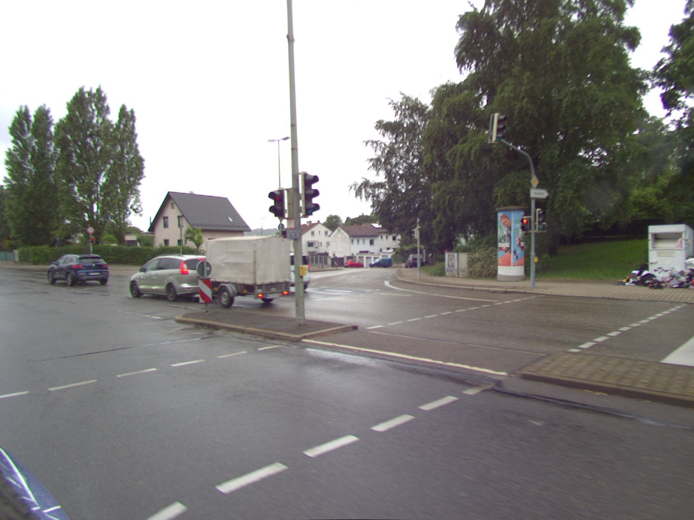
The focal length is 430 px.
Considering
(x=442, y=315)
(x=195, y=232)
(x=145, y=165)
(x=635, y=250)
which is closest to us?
(x=442, y=315)

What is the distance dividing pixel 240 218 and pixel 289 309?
166 feet

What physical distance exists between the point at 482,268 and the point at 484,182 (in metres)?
4.35

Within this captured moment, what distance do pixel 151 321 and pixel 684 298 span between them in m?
15.9

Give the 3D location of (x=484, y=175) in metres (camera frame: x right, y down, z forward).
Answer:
(6.98, -4.16, 21.72)

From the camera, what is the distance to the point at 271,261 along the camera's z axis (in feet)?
39.4

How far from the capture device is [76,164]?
4291cm

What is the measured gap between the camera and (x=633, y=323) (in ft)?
30.7

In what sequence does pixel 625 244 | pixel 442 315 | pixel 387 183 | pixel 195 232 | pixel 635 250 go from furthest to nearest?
1. pixel 195 232
2. pixel 387 183
3. pixel 625 244
4. pixel 635 250
5. pixel 442 315

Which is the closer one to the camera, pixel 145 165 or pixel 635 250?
pixel 635 250

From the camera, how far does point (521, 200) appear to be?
20375 mm

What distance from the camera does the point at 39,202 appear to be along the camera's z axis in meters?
44.9

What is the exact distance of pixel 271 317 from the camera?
1019 cm

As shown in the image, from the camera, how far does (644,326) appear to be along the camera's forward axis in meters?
8.81

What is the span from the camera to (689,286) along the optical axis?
1496cm

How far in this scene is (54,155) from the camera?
46.2 m

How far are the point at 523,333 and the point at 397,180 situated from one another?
1181 inches

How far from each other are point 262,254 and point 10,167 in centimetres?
4524

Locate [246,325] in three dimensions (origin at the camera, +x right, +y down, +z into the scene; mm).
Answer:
(-2104, 1334, 9189)

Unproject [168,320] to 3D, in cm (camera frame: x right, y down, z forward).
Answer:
(-445, 148, 1098)

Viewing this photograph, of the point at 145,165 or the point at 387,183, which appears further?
the point at 145,165

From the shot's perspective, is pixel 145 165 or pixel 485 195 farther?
pixel 145 165

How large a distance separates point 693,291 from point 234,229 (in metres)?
51.9
